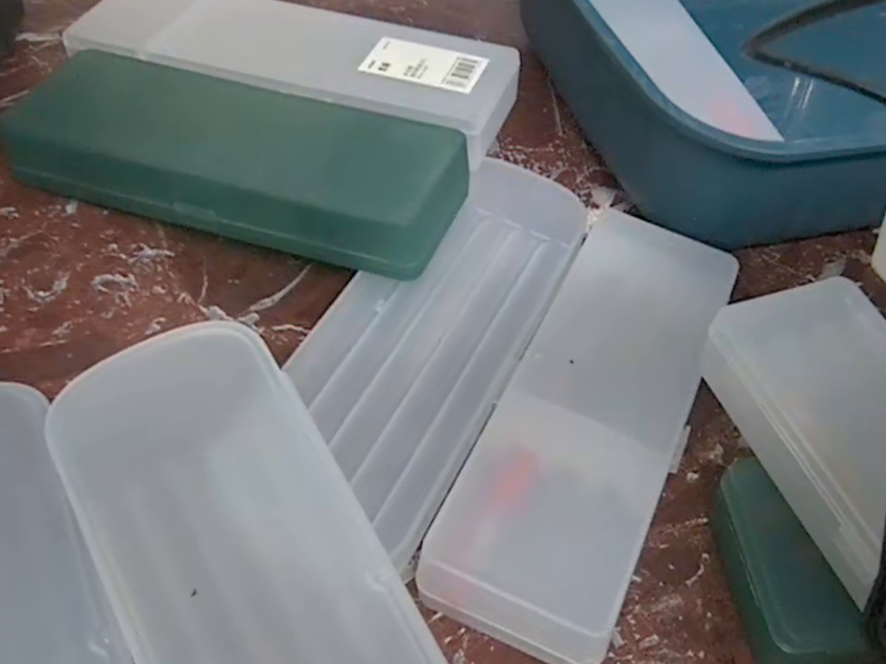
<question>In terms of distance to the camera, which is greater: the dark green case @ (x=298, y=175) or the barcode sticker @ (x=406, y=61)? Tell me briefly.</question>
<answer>The barcode sticker is the more distant one.</answer>
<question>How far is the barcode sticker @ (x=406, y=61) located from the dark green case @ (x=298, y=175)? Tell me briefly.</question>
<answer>Just about 10 centimetres.</answer>
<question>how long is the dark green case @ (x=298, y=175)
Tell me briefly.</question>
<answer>Best guess, 20 centimetres.</answer>
